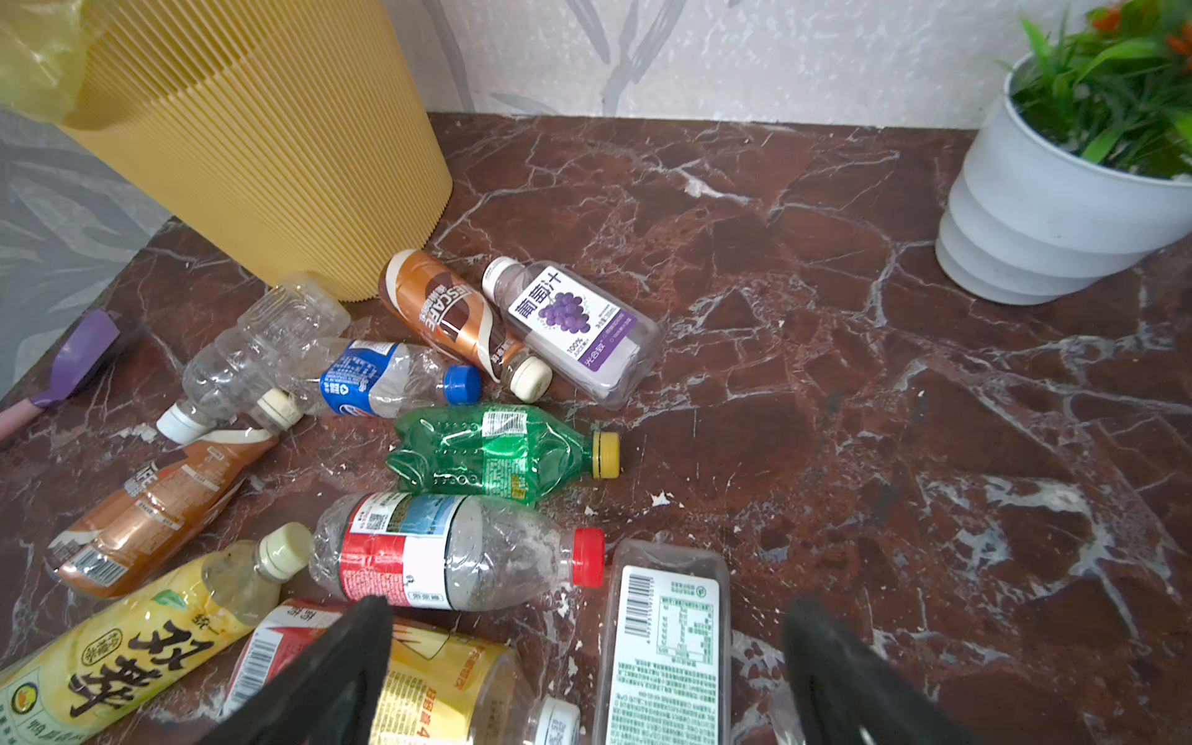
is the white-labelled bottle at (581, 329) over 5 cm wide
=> yes
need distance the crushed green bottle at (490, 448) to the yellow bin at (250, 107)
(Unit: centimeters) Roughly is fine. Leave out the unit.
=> 26
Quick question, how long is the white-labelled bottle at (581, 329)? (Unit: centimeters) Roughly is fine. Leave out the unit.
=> 16
